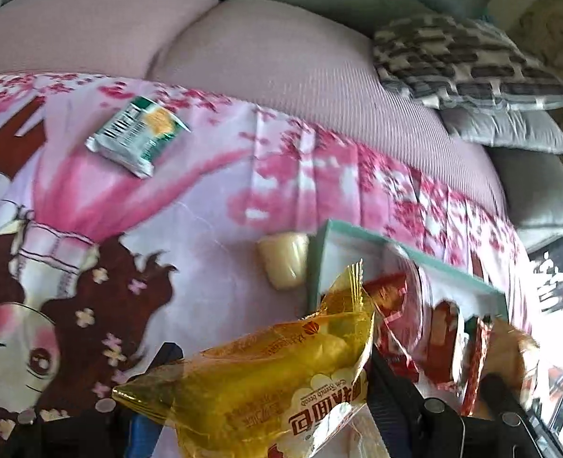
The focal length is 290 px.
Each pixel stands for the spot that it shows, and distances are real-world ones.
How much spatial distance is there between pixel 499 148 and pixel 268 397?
0.770 meters

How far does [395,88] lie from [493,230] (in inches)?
11.83

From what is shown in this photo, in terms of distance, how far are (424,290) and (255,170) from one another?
18.4cm

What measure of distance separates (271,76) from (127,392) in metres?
0.402

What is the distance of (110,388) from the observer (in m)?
0.140

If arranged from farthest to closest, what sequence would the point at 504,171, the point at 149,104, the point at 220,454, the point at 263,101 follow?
the point at 504,171, the point at 263,101, the point at 149,104, the point at 220,454

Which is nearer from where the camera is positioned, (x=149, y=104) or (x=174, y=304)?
(x=174, y=304)

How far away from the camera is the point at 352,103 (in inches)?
15.74

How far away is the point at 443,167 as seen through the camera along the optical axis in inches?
16.95

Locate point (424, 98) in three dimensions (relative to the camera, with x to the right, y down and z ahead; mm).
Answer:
(266, -253, 456)

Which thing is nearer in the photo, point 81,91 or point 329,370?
point 329,370

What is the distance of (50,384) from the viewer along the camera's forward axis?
4.85 inches

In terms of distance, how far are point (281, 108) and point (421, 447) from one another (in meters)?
0.364

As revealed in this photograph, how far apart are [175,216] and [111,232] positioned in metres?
0.052

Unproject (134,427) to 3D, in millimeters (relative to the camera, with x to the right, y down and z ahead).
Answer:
(-43, 57, 62)

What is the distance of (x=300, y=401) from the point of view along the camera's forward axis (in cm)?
8.0

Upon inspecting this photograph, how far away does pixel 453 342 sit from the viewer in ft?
0.625

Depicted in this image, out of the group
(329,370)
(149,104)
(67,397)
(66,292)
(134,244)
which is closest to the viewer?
(329,370)

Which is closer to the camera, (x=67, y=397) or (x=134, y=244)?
(x=67, y=397)

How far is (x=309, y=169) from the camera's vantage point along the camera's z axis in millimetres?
295

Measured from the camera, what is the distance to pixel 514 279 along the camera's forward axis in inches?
15.07

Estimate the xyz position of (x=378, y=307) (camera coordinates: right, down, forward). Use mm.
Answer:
(67, 52, 188)

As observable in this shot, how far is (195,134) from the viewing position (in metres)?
0.263
